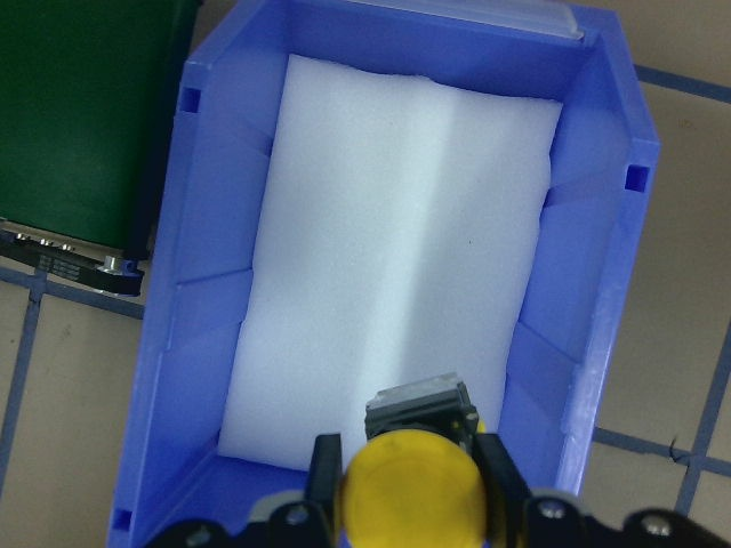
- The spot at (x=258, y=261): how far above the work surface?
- 4.4 cm
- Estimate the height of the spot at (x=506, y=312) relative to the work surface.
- 4.2 cm
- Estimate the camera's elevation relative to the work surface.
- 35.3 cm
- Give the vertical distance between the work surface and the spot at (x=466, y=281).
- 4.0 cm
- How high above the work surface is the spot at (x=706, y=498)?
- 0.0 cm
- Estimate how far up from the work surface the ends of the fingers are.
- 19.5 cm
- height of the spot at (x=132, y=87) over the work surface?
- 7.1 cm
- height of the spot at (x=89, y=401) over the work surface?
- 0.0 cm
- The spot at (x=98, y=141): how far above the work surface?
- 7.0 cm
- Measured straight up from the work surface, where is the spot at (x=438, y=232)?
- 3.9 cm
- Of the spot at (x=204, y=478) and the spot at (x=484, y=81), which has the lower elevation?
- the spot at (x=484, y=81)
